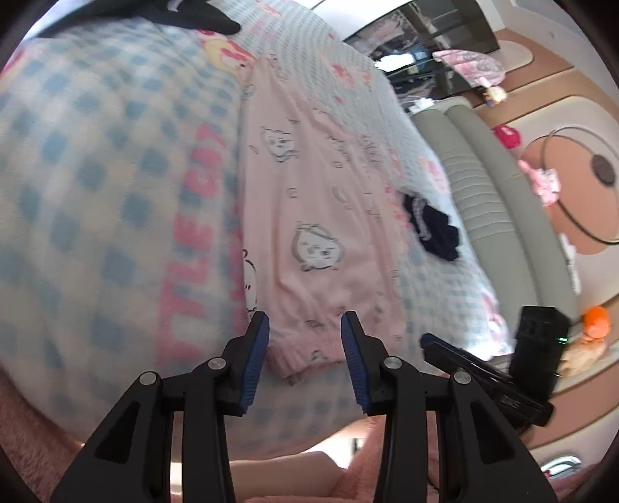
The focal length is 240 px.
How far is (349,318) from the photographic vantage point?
0.367ft

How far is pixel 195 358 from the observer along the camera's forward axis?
0.354 feet

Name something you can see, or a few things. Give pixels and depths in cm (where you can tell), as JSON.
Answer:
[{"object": "blue-and-white checked bed cover", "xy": [97, 186]}, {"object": "grey padded headboard", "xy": [495, 217], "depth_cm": 79.0}]

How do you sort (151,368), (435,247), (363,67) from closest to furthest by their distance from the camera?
(151,368) → (435,247) → (363,67)

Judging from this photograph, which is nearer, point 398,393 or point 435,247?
point 398,393

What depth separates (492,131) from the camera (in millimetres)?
926

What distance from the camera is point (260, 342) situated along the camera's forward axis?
0.097m

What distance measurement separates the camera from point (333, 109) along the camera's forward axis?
0.365m

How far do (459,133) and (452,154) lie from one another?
0.227 meters

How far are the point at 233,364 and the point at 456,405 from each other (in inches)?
3.09

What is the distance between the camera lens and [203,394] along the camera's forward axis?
6.1 centimetres

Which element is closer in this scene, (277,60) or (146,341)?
(146,341)

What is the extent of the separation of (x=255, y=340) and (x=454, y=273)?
548mm

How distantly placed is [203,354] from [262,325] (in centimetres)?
4.0

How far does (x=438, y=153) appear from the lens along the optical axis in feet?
3.426

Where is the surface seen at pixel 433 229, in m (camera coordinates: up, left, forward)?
(0.065, -0.290, 0.482)

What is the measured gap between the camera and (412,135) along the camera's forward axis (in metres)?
0.799

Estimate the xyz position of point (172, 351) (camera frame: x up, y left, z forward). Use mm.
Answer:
(-46, 66, 101)
